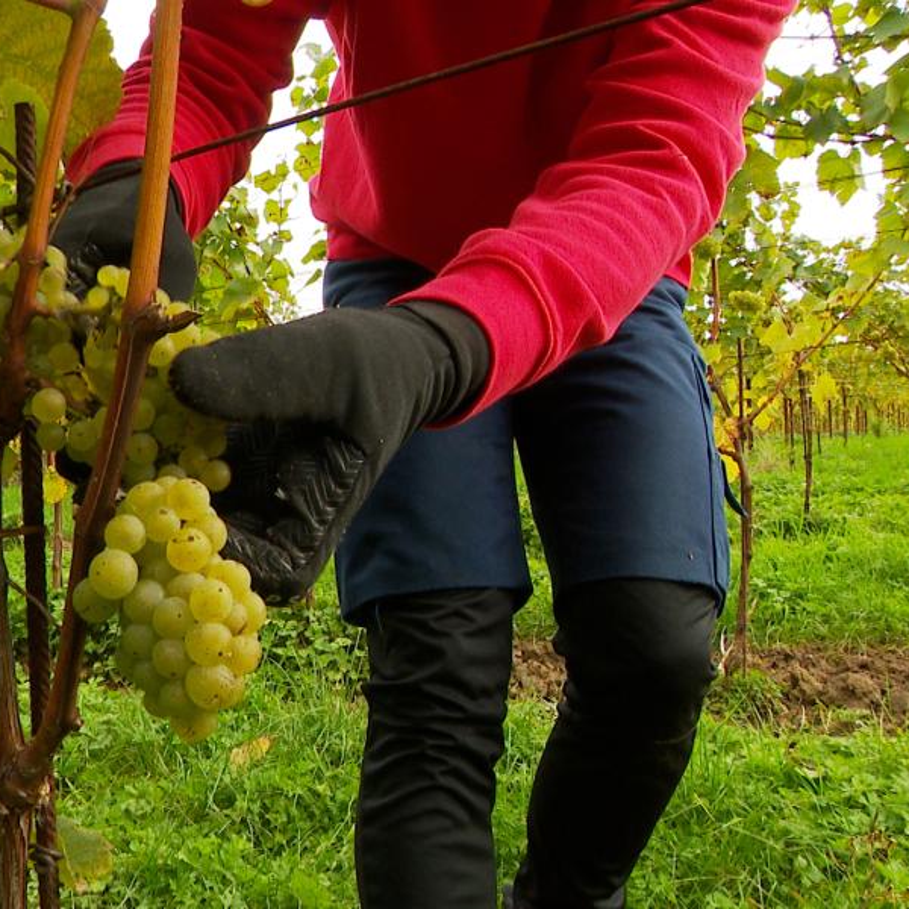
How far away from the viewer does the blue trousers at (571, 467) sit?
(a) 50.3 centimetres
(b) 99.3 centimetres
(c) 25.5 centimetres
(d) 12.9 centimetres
b

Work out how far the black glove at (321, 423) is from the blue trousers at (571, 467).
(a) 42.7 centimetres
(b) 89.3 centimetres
a

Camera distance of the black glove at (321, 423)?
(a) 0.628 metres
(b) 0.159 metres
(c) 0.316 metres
a

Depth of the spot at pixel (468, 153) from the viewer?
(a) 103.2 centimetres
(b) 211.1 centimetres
a

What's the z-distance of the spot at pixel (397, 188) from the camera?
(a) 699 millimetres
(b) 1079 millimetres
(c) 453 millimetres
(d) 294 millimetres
b

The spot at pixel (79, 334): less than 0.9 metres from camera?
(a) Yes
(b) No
a

